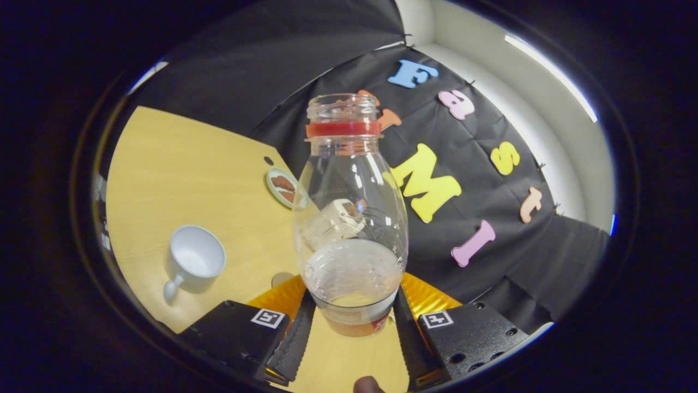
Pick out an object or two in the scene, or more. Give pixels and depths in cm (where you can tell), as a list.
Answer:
- white cup (193, 259)
- wooden table (180, 164)
- small round coaster (282, 188): 63.3 cm
- clear plastic bottle (349, 218)

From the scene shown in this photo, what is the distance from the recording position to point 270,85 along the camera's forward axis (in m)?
0.75

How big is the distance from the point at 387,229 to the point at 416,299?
2.40 inches

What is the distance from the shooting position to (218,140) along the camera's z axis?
0.52 metres

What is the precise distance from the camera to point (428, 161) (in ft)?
2.72

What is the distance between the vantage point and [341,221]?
3.06 inches

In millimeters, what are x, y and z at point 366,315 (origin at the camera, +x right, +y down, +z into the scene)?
(8, 84, 94)

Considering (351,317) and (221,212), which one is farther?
(221,212)

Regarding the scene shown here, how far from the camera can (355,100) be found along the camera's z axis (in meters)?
0.07

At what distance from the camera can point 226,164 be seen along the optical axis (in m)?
0.48

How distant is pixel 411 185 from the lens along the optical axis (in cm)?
82.7

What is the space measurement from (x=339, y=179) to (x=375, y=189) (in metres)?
0.02

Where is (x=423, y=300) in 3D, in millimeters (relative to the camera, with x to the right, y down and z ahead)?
(43, 70, 90)

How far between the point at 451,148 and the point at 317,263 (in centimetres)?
98.9

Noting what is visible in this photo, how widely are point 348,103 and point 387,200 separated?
0.175 ft

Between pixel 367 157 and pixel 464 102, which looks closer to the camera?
pixel 367 157

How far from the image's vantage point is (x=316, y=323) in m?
0.30

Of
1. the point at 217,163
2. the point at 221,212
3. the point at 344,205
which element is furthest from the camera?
the point at 217,163
